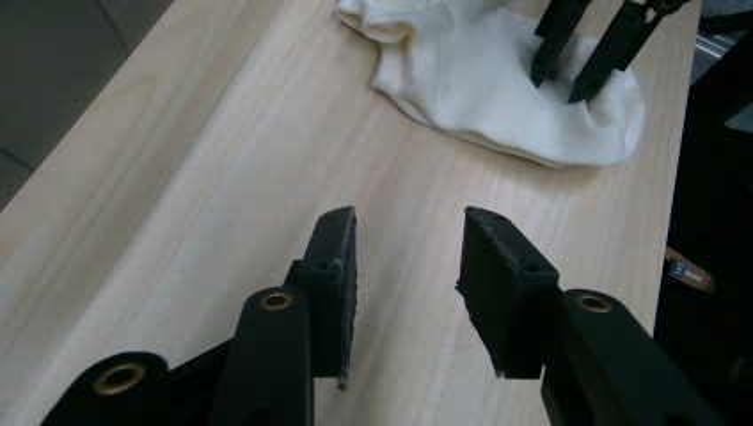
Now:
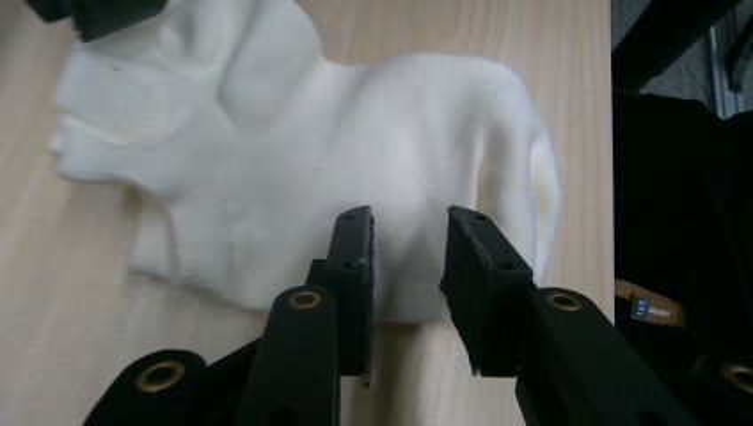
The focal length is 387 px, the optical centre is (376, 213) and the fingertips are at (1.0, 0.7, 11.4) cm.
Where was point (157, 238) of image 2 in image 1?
[396, 66]
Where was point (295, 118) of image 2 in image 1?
[487, 25]
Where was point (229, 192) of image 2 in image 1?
[445, 49]
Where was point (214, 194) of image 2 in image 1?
[437, 48]
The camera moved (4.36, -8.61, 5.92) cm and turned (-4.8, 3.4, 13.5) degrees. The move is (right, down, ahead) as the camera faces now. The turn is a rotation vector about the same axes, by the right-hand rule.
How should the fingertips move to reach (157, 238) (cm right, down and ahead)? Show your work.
Match in image 1: (396, 66)
Lens distortion: small
With the camera's turn undone = (396, 66) rotated by (4.8, -3.4, -13.5) degrees = (333, 30)
Shift in y = 30 - 238 = -208 px
Pixels from centre = 30 - 213 = -183 px
Depth = (focal length · move down - pixels from centre · move ahead) / shift = (387 · (-8.61) - (-183) · 5.92) / (-208) = (-3332.07 - (-1083.36)) / (-208) = -2248.71 / (-208) = 10.8 cm
Right of the camera = (x - centre x) · depth / focal length = (157 - 376) · 10.8 / 387 = -6.1 cm
Down from the camera = (y - centre y) · depth / focal length = (238 - 213) · 10.8 / 387 = 0.7 cm
Offset = (right, down, depth) - fingertips = (-6.1, 0.7, 10.8) - (1.0, 0.7, 11.4) = (-7.1, 0.0, -0.6) cm
Is that point where the fingertips would close? no
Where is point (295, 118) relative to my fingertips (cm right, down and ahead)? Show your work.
Match in image 1: (487, 25)
Lens distortion: small
With the camera's turn undone = (487, 25) rotated by (4.8, -3.4, -13.5) degrees = (415, -33)
Shift in y = -33 - 118 = -151 px
Pixels from centre = -33 - 213 = -246 px
Depth = (focal length · move down - pixels from centre · move ahead) / shift = (387 · (-8.61) - (-246) · 5.92) / (-151) = (-3332.07 - (-1456.32)) / (-151) = -1875.75 / (-151) = 12.4 cm
Right of the camera = (x - centre x) · depth / focal length = (295 - 376) · 12.4 / 387 = -2.6 cm
Down from the camera = (y - centre y) · depth / focal length = (118 - 213) · 12.4 / 387 = -3.0 cm
Offset = (right, down, depth) - fingertips = (-2.6, -3.0, 12.4) - (1.0, 0.7, 11.4) = (-3.6, -3.7, 1.0) cm
Is that point where the fingertips would close? no
